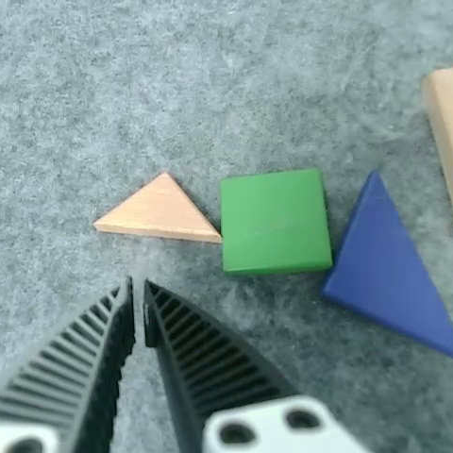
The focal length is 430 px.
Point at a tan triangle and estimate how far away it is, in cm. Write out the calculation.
Position in the image: (159, 211)
Endpoints: (157, 236), (163, 173)
Size in the image = √((163 − 157)² + (236 − 173)²) = 63 px
True size ≈ 2.7 cm
Depth = focal length × true size ÷ size in the image = 430 × 2.7 ÷ 63 = 18.4 cm
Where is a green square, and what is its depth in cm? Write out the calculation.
Position in the image: (275, 224)
Endpoints: (222, 225), (326, 218)
Size in the image = √((326 − 222)² + (225 − 218)²) = 104 px
True size ≈ 3.6 cm
Depth = focal length × true size ÷ size in the image = 430 × 3.6 ÷ 104 = 14.9 cm
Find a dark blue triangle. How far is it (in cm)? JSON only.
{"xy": [379, 278], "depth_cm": 14.9}
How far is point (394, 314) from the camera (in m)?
0.146
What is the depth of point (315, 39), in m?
0.185
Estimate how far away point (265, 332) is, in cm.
16.2
